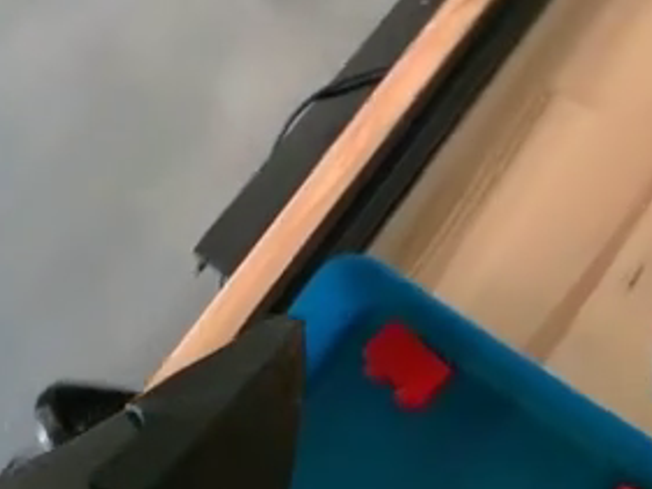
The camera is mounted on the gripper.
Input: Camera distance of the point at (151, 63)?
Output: 148.4 centimeters
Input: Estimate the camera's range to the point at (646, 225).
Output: 32.4 centimeters
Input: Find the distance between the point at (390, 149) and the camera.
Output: 35.2 centimeters
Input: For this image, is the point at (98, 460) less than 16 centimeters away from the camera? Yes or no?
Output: yes
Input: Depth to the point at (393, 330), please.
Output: 29.7 centimeters
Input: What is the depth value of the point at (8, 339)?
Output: 139.6 centimeters
